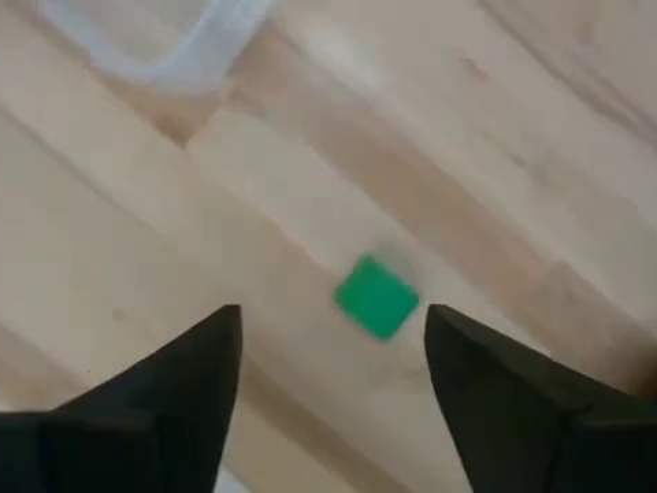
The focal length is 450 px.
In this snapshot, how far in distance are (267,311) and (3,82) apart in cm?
18.3

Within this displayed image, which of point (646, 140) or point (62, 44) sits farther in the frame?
point (646, 140)

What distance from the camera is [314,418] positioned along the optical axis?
24.2cm

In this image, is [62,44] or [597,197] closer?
[62,44]

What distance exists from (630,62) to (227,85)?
207mm

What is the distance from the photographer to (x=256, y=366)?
9.36 inches

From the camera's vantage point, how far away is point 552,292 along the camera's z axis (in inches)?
9.66

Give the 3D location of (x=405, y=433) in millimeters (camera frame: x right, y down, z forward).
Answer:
(42, 103, 246)

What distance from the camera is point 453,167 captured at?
23.7 centimetres

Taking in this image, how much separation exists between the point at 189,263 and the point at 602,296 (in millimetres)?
222

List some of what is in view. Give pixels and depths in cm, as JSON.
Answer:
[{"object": "green cube", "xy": [377, 297], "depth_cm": 22.4}]

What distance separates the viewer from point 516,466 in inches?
2.83

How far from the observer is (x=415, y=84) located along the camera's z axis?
9.11 inches

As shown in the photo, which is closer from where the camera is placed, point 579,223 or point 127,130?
point 127,130

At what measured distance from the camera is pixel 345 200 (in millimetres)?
234

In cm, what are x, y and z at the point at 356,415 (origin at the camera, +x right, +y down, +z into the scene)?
(1.5, 9.3, 24.4)

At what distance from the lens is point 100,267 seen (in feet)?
0.75

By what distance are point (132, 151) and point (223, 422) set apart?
0.597 ft
